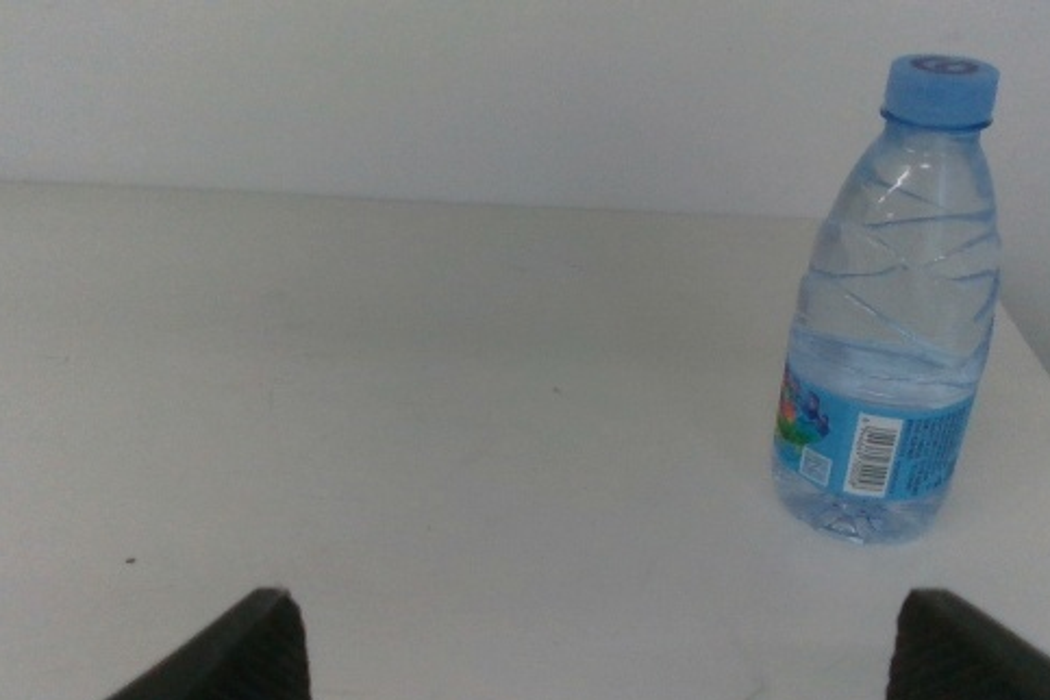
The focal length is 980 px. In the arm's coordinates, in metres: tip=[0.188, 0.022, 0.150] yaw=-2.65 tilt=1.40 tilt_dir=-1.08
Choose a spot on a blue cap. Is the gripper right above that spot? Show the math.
Blue cap: at (940, 88)
Where the gripper would land: below the picture
Offset right in the picture ≈ 0.105 m
Offset up in the picture ≈ 0.206 m
Picture right, in the arm's axes = (cos(yaw), sin(yaw)) = (cos(-2.65), sin(-2.65)) = (-0.882, -0.472)
Picture up, in the arm's axes = (-sin(yaw), cos(yaw)) = (0.472, -0.882)
Move = offset right · picture right + offset up · picture up = 0.105 · (-0.882, -0.472) + 0.206 · (0.472, -0.882) = (0.005, -0.231) m
New position = tip + move = (0.188, 0.022) + (0.005, -0.231) = (0.193, -0.209) m
Length of the move = √(0.005² + (-0.231)²) = 0.231 m
Lined up (within 0.02 m)? 0.231 ≥ 0.02, so no
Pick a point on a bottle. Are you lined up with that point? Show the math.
Bottle: at (896, 292)
Where the gripper would land: below the picture
Offset right in the picture ≈ 0.103 m
Offset up in the picture ≈ 0.201 m
Picture right, in the arm's axes = (cos(yaw), sin(yaw)) = (cos(-2.65), sin(-2.65)) = (-0.882, -0.472)
Picture up, in the arm's axes = (-sin(yaw), cos(yaw)) = (0.472, -0.882)
Move = offset right · picture right + offset up · picture up = 0.103 · (-0.882, -0.472) + 0.201 · (0.472, -0.882) = (0.004, -0.226) m
New position = tip + move = (0.188, 0.022) + (0.004, -0.226) = (0.192, -0.204) m
Length of the move = √(0.004² + (-0.226)²) = 0.226 m
Lined up (within 0.02 m)? 0.226 ≥ 0.02, so no
